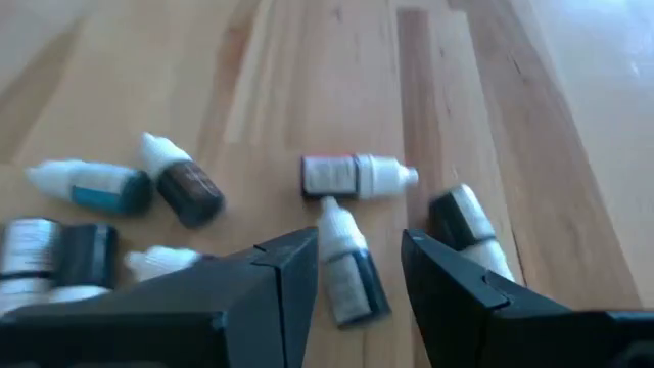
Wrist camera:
1. Is the gripper pointing at the cap at (341, 239) with an error of at most 0.75 inches?
yes
2. Toward the small bottle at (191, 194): must the cap at (341, 239) shift left or right in the frame?
left
